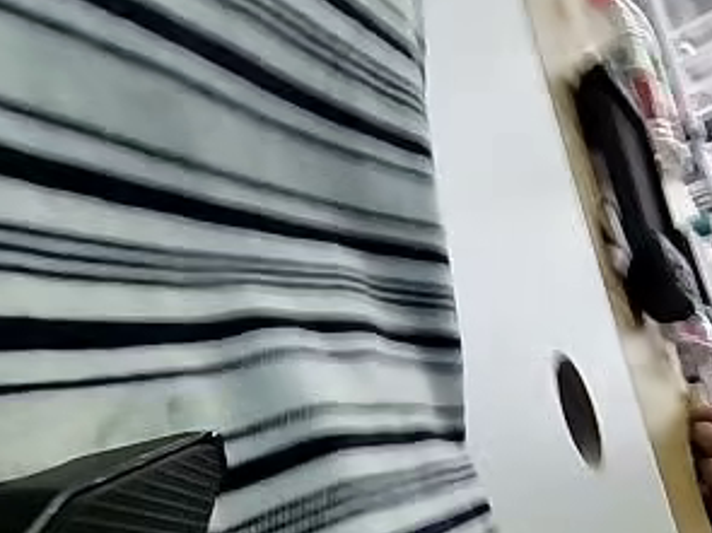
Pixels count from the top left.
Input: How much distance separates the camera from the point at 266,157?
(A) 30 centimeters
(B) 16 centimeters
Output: B
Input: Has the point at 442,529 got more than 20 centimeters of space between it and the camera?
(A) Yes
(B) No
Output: B
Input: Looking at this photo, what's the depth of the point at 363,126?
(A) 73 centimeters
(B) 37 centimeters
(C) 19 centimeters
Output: C
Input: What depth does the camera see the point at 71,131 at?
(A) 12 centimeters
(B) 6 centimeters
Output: A
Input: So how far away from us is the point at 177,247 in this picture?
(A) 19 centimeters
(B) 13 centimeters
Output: B
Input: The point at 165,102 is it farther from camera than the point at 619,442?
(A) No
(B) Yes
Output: A
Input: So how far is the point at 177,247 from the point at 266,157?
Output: 3 centimeters
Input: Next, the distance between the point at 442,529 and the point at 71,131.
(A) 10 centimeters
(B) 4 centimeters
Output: A
